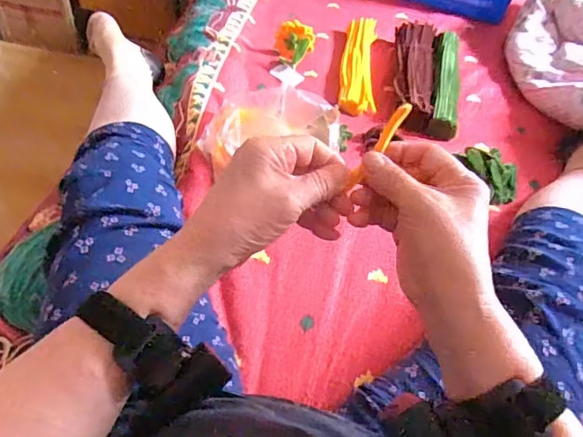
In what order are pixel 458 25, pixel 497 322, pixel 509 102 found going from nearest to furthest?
pixel 497 322, pixel 509 102, pixel 458 25

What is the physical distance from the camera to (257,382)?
0.561m

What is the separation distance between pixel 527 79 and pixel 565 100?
0.126 meters

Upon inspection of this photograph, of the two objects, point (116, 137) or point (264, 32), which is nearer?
point (116, 137)

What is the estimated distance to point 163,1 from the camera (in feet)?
5.240

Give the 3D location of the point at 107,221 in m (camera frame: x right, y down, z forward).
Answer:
(-0.201, 0.003, 0.534)

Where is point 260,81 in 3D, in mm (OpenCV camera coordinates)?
(-58, -254, 914)

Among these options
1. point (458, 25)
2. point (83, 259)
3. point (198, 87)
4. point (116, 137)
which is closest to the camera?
point (83, 259)

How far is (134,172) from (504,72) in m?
0.779

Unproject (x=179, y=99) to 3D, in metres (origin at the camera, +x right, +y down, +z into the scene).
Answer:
(-0.193, -0.205, 0.844)

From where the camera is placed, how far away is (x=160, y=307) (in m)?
0.297

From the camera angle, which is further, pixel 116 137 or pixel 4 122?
pixel 4 122

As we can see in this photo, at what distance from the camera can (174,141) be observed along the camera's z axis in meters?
0.759

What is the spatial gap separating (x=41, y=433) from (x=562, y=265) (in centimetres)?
53.6

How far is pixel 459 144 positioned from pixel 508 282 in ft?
1.232

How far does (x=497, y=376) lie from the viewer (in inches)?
11.10

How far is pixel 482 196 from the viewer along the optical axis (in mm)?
323

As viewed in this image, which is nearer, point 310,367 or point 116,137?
point 310,367

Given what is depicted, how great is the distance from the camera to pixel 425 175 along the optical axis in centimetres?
34.3

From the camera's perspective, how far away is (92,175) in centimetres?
57.0

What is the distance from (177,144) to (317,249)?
11.20 inches

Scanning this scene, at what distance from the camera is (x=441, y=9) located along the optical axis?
3.724 ft

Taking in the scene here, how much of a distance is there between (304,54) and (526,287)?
0.602m
